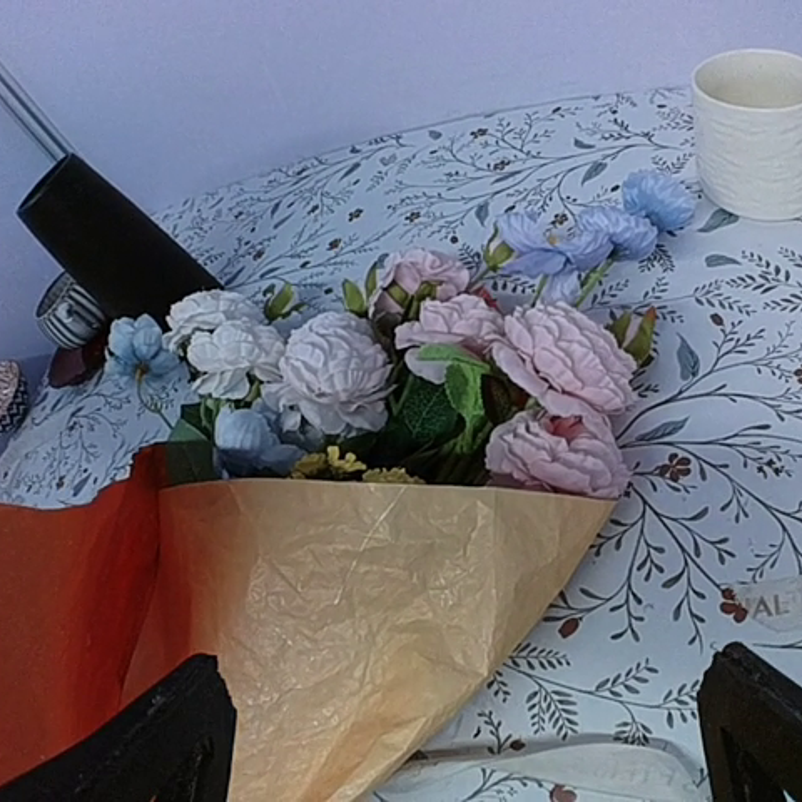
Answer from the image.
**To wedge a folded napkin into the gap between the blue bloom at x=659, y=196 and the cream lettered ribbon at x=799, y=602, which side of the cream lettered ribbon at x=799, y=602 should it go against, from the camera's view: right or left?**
left

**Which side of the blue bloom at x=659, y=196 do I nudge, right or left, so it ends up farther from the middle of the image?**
left

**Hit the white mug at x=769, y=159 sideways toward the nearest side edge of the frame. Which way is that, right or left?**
right

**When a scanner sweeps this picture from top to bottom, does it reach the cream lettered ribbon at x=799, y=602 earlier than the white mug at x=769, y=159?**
no

